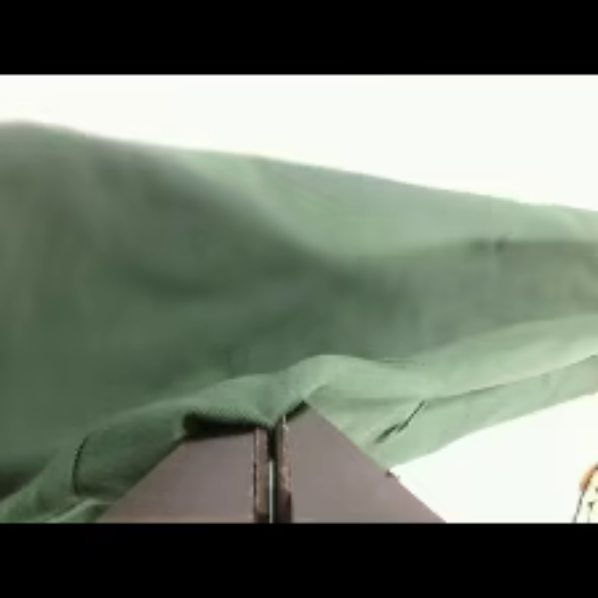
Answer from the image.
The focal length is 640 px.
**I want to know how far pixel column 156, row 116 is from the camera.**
Around 22.2 centimetres.

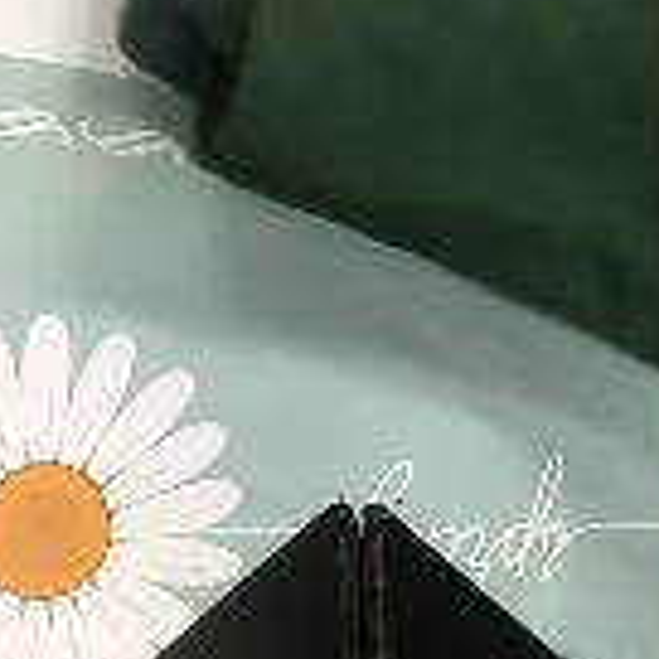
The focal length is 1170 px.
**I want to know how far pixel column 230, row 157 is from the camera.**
Around 34.3 centimetres.

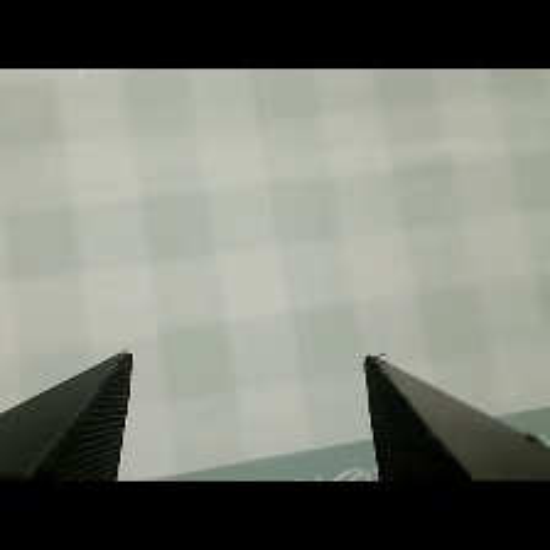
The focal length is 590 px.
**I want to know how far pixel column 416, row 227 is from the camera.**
Around 36.6 centimetres.

